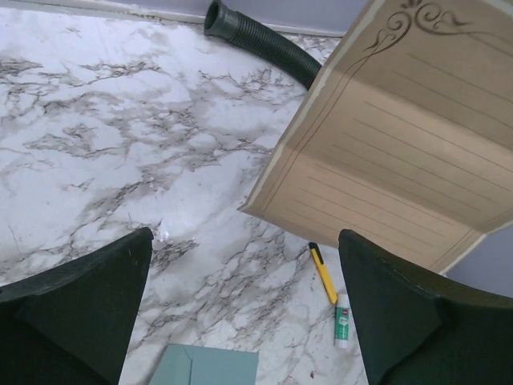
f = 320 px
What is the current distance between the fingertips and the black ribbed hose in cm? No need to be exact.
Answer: 44cm
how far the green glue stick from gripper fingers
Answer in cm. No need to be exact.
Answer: 42cm
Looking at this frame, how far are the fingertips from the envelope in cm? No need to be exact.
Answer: 29cm
